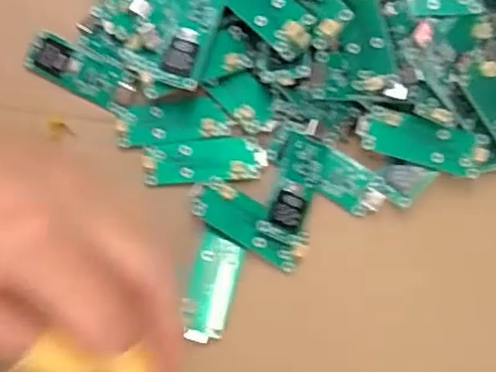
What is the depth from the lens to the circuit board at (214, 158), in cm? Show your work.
Opposite edges: (143, 165), (268, 157)
Physical size parallel to the image plane ≈ 5.4 cm
Size in the image = √((268 - 143)² + (165 - 157)²) = 125 px
Focal length ≈ 670 px
Distance from the camera = focal length × physical size / size in the image = 670 × 5.4 / 125 = 28.9 cm
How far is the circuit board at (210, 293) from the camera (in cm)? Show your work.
Opposite edges: (224, 238), (194, 343)
Physical size parallel to the image plane ≈ 4.5 cm
Size in the image = √((224 - 194)² + (343 - 238)²) = 109 px
Distance from the camera = focal length × physical size / size in the image = 670 × 4.5 / 109 = 27.7 cm
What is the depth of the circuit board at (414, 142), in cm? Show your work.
Opposite edges: (357, 123), (485, 160)
Physical size parallel to the image plane ≈ 5.5 cm
Size in the image = √((485 - 357)² + (160 - 123)²) = 133 px
Distance from the camera = focal length × physical size / size in the image = 670 × 5.5 / 133 = 27.7 cm
